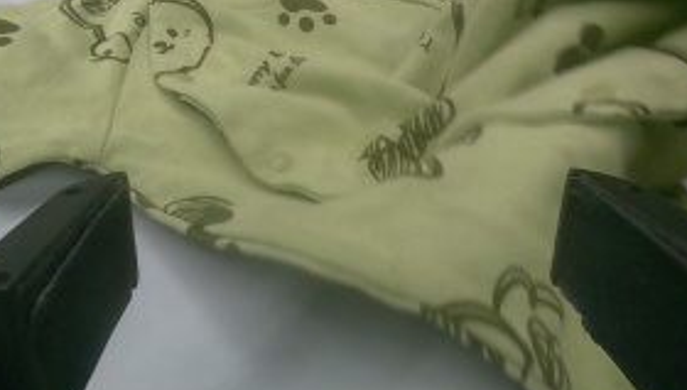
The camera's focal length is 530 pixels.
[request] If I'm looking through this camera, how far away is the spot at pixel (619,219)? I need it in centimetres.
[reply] 8.4
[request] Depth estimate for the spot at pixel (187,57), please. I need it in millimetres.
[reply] 229
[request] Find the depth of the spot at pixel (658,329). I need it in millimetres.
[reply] 77
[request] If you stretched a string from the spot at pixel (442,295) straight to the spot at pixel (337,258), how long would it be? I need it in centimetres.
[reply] 2.8
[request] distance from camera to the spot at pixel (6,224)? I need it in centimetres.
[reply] 16.8
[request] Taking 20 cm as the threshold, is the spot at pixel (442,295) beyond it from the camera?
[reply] no
